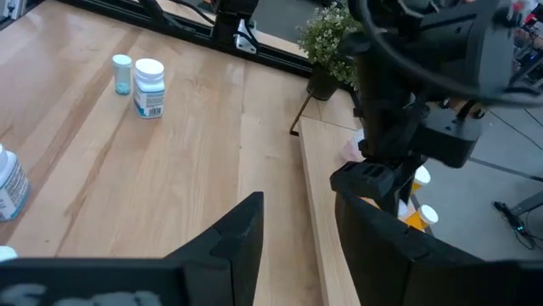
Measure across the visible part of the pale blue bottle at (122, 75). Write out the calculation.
Physical size ~ 6.5 cm
Opposite edges: (122, 54), (122, 94)
Size in the image = 94 - 54 = 40 px
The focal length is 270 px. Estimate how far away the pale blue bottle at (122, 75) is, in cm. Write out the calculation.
Distance = focal length * physical size / size in the image = 270 * 6.5 / 40 = 43.9 cm
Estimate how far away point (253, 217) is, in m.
0.080
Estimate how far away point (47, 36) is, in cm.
48.7
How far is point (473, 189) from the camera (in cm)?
228.7
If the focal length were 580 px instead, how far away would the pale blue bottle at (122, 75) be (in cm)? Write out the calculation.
Distance = focal length * physical size / size in the image = 580 * 6.5 / 40 = 94.2 cm
